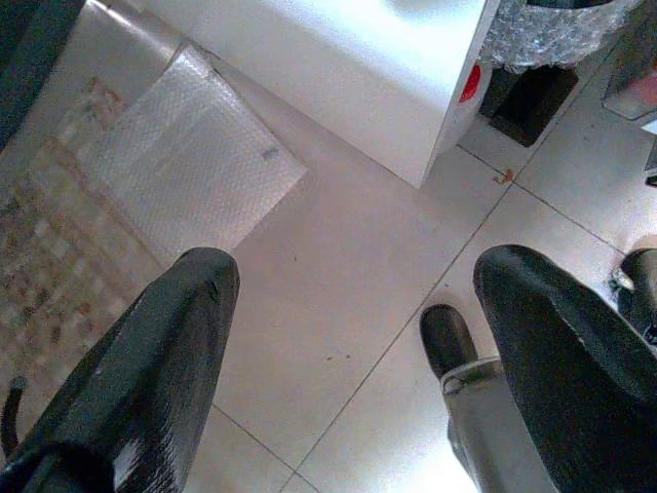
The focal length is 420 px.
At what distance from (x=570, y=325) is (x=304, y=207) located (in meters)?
0.612

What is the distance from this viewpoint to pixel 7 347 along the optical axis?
0.783m

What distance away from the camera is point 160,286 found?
7.8 centimetres

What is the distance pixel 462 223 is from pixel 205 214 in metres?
0.414

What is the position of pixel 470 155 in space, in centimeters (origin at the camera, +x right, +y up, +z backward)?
(20.8, 12.9, -62.8)

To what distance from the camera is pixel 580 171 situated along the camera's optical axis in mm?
602

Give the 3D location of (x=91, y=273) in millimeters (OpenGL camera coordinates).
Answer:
(-431, -59, -747)

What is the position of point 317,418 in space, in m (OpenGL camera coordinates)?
(-0.023, -0.284, -0.666)

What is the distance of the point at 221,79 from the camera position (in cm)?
69.1

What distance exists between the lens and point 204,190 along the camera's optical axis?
0.698 metres

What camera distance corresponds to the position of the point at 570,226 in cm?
60.6

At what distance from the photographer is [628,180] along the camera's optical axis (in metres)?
0.589

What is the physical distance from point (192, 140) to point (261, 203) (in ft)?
0.534

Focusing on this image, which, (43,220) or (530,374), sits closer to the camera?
(530,374)

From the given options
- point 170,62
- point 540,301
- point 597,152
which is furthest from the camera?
point 170,62

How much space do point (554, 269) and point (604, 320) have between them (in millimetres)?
17

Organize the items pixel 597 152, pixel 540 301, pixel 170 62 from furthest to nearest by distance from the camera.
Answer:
pixel 170 62, pixel 597 152, pixel 540 301

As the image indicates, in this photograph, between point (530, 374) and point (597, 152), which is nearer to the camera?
point (530, 374)

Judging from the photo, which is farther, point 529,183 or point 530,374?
point 529,183

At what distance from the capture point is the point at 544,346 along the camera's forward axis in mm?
74

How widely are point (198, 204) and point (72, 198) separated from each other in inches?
9.97

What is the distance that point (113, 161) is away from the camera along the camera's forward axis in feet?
2.412

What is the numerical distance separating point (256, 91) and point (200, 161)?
0.483 ft
